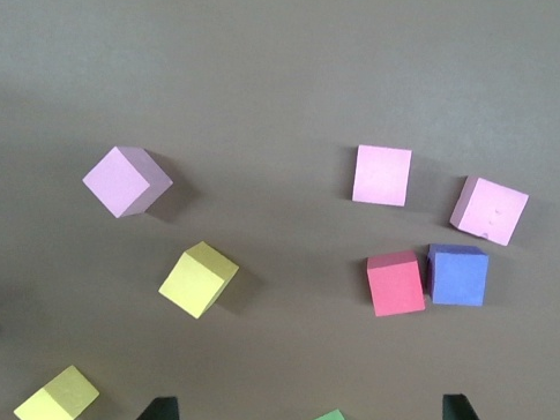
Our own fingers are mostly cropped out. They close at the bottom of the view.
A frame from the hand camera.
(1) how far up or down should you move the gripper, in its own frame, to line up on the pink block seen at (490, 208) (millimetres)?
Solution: Up: 54 mm.
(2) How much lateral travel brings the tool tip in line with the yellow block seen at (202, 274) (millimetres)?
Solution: Left: 153 mm.
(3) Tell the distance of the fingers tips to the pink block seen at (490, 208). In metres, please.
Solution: Approximately 0.389 m.
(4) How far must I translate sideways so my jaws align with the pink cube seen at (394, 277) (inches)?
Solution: Right: 2.9 in.
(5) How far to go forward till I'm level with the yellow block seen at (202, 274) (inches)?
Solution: Approximately 14.6 in.
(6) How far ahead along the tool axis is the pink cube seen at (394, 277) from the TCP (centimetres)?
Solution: Approximately 35.6 cm.
